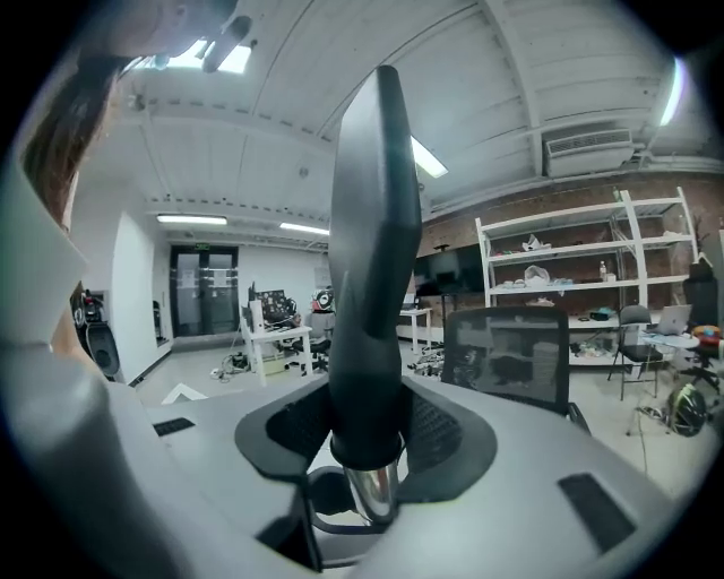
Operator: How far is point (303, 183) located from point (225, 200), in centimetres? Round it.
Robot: 160 centimetres
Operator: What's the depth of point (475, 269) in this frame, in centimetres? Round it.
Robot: 235 centimetres
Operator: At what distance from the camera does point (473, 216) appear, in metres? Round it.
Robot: 2.69 metres
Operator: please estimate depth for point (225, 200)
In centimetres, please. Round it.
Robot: 246 centimetres
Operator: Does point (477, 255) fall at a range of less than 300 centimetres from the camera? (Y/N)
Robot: Y
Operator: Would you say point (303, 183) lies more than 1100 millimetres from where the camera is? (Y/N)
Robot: Y
